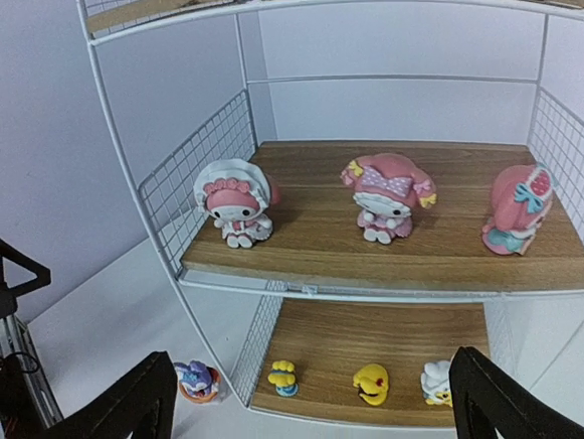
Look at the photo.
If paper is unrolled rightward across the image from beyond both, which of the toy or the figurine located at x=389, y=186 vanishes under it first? the figurine
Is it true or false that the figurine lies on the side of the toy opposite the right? true
